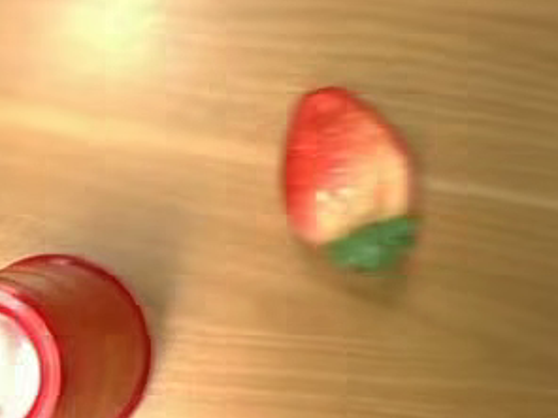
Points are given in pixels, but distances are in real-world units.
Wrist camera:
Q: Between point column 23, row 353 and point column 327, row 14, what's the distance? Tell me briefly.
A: My estimate is 0.225m.
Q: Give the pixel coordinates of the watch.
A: I can't answer that: there isn't a watch in the photo.
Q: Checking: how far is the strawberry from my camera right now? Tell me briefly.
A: It's 0.313m away.
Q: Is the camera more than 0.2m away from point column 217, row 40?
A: yep
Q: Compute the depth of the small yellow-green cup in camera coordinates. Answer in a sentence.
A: No small yellow-green cup in view, so I can't say.
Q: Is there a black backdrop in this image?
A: nope
